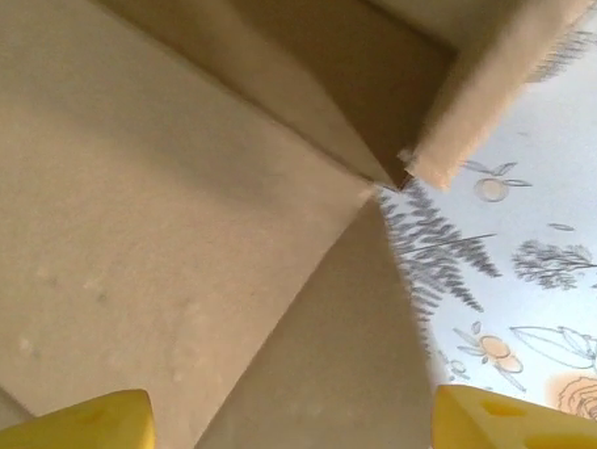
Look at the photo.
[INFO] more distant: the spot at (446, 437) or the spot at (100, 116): spot at (100, 116)
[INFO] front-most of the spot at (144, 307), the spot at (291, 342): spot at (291, 342)
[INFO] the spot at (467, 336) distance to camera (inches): 7.7
